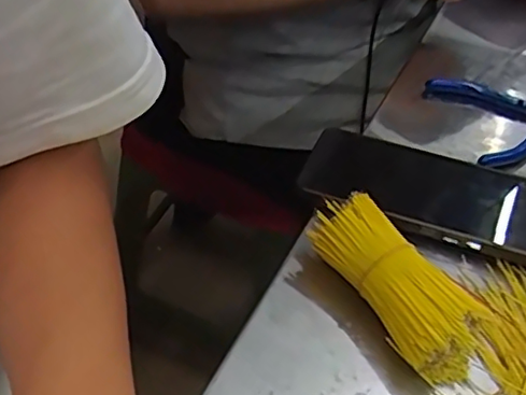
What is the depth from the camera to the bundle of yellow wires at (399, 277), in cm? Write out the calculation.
Opposite edges: (316, 214), (470, 360)
True size across the view: about 12.0 cm
Apparent size = sqrt((470 - 316)^2 + (360 - 214)^2) = 212 px
Focal length: about 630 px
Depth = focal length * true size / apparent size = 630 * 12.0 / 212 = 35.7 cm
